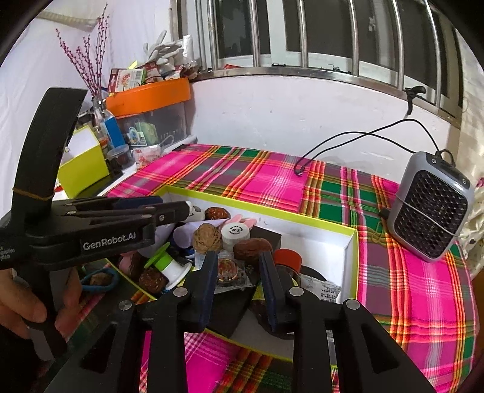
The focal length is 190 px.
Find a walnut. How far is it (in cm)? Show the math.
Position in the image: (207, 239)
Edge pixels: (192, 241), (220, 235)
Size in pixels = √((220 - 192)² + (241 - 235)²) = 29 px
Physical size ≈ 2.6 cm
Distance = focal length × physical size / size in pixels = 190 × 2.6 / 29 = 17.0 cm
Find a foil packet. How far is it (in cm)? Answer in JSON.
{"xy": [226, 270], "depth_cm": 15.1}
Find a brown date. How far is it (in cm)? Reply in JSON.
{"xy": [250, 246], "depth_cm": 16.1}
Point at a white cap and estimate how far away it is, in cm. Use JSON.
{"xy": [235, 231], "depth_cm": 17.6}
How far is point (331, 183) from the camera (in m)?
0.33
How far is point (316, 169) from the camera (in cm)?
36.8
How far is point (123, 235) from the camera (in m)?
0.09
